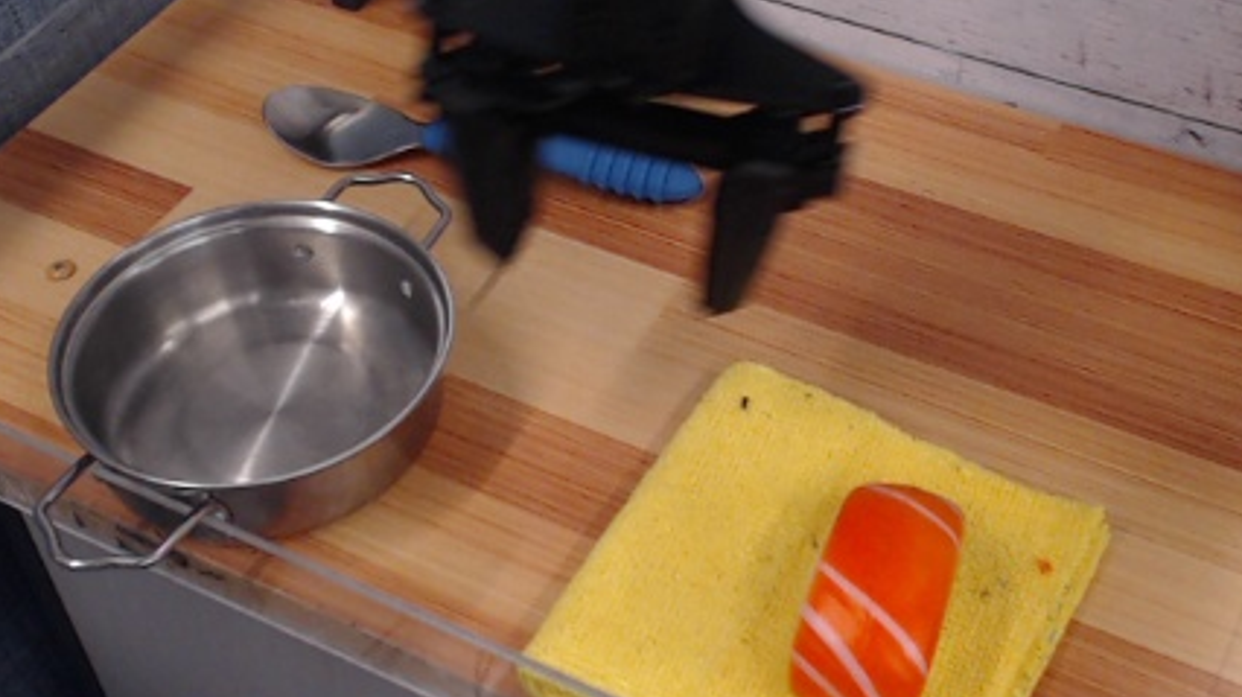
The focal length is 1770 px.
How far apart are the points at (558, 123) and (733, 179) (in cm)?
4.4
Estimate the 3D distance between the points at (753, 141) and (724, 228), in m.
0.023
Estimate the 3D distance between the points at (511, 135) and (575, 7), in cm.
4.3
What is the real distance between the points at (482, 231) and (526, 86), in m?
0.041
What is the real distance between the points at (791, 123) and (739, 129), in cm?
1.4
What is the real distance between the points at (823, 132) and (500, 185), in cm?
7.7
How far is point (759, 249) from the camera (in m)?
0.406
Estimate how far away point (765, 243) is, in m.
0.405
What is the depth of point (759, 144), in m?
0.391
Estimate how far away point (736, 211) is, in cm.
39.9
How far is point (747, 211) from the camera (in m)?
0.399
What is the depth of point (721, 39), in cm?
39.2
